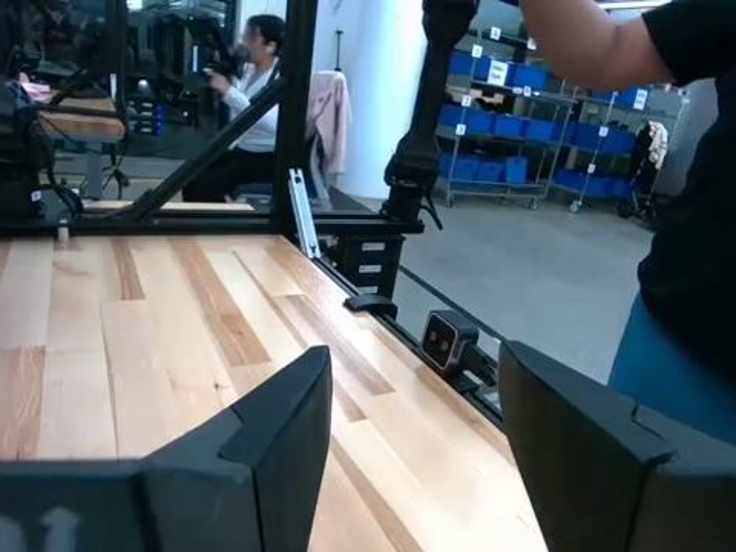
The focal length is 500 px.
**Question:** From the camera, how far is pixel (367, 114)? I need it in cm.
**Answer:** 425 centimetres

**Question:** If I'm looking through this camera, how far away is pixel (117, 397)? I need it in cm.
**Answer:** 37 centimetres

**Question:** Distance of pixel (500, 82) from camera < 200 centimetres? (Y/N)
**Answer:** N

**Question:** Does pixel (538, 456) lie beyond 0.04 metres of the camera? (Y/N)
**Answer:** Y

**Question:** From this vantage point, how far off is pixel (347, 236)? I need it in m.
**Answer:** 0.90 metres

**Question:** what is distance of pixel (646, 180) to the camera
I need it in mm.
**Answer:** 5187 millimetres

